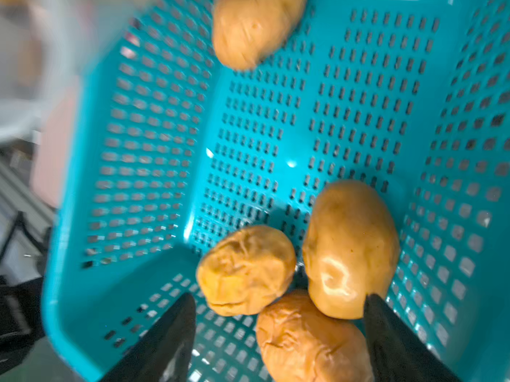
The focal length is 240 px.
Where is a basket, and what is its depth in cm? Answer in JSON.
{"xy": [441, 82], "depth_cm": 17.9}
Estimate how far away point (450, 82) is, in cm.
17.2
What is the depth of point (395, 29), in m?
0.189
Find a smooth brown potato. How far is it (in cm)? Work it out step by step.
Position in the image: (246, 269)
Endpoints: (206, 300), (289, 240)
Span in pixels = √((289 - 206)² + (300 - 240)²) = 102 px
Actual span ≈ 7.7 cm
Depth = focal length · actual span / span in pixels = 240 · 7.7 / 102 = 18.1 cm
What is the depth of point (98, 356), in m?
0.178
